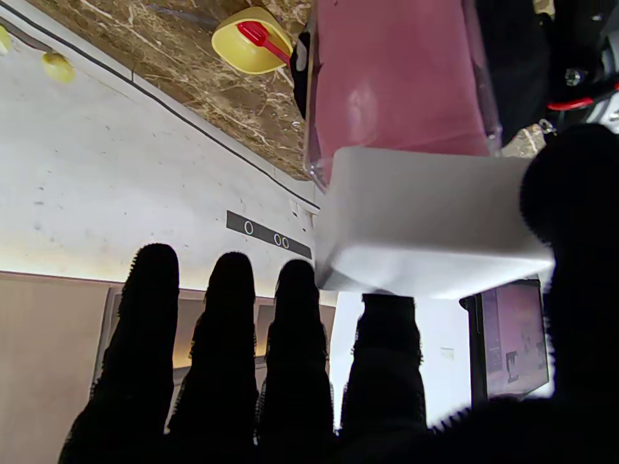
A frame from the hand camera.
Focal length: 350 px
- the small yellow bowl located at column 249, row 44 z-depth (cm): 44.3
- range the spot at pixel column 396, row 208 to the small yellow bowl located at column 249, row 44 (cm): 43.5
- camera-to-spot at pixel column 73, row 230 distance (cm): 42.5
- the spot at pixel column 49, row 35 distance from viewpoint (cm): 45.7
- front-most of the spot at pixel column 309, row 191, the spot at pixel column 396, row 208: spot at pixel column 396, row 208
